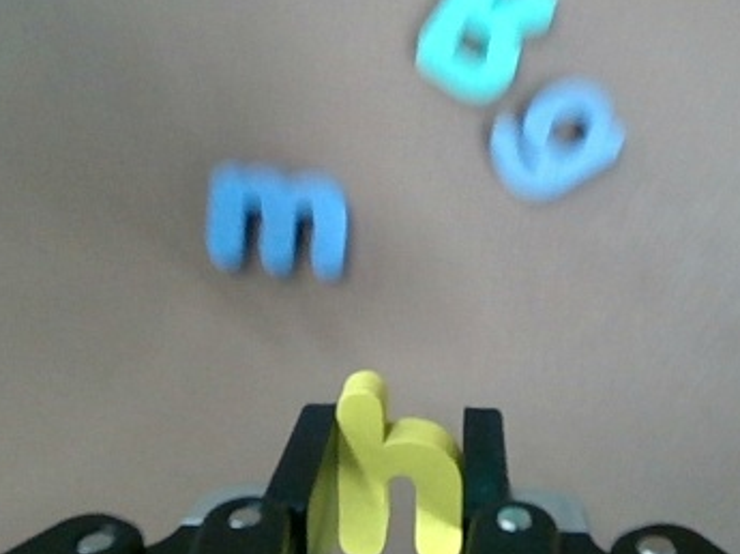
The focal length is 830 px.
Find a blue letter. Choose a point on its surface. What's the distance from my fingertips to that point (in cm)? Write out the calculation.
Where the fingertips would meet: at (400, 482), depth: about 16.4 cm
Blue letter: at (243, 192), depth: about 22.1 cm
Forward = object depth - fingertip depth = 22.1 - 16.4 = 5.7 cm
Right of the fingertips: about -4.5 cm
Down from the fingertips: about -5.6 cm
Straight-line distance = sqrt(forward^2 + right^2 + down^2) = sqrt(5.7^2 + (-4.5)^2 + (-5.6)^2) = 9.2 cm
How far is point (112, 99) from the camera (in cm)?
22.5
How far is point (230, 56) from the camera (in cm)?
22.5
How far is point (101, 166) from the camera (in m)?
0.226
